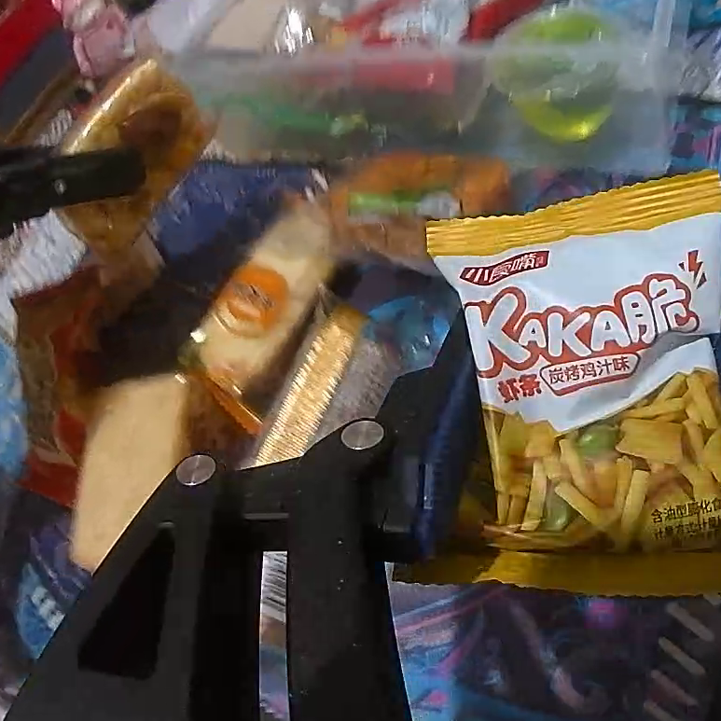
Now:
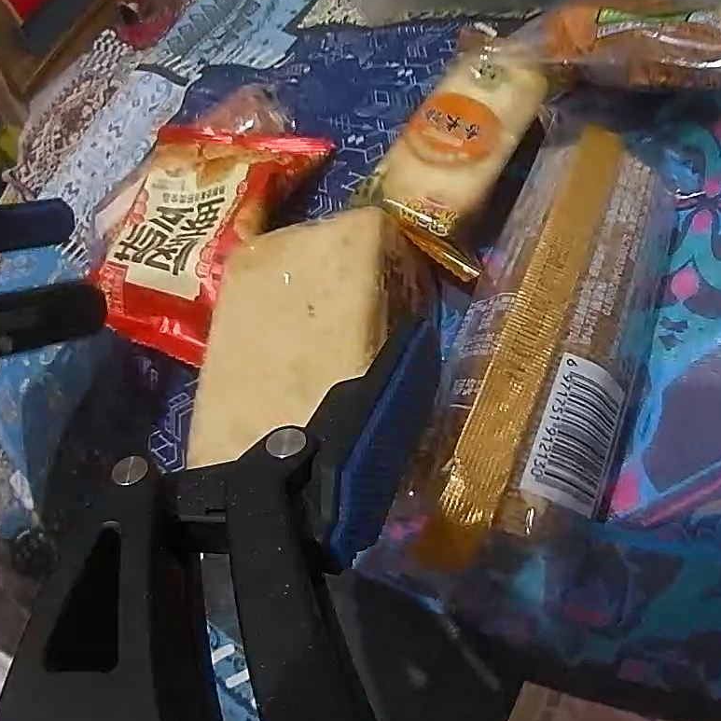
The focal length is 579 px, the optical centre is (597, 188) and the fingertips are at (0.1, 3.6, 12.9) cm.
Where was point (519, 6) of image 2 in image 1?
[353, 154]
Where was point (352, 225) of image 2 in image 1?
[168, 388]
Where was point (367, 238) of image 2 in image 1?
[174, 401]
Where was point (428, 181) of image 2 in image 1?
[229, 349]
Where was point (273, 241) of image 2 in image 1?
[122, 393]
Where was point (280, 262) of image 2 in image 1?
[125, 411]
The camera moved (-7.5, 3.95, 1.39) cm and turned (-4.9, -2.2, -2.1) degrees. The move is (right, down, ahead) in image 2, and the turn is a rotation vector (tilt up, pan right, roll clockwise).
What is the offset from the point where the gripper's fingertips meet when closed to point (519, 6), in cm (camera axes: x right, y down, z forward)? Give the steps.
In image 1: (353, 154)
Lens distortion: too large to triangulate
Depth ~ 25.7 cm
Right of the camera ~ -3.6 cm
Down from the camera ~ -8.4 cm
Offset = (right, down, depth) - fingertips = (-3.6, -8.4, 25.7) - (0.1, 3.6, 12.9) = (-3.7, -12.0, 12.8) cm
Between the fingers? no
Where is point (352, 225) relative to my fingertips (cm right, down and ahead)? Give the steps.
In image 1: (168, 388)
Lens distortion: too large to triangulate
Depth ~ 14.2 cm
Right of the camera ~ -6.4 cm
Down from the camera ~ 1.0 cm
Offset = (right, down, depth) - fingertips = (-6.4, 1.0, 14.2) - (0.1, 3.6, 12.9) = (-6.5, -2.6, 1.3) cm
Between the fingers? no
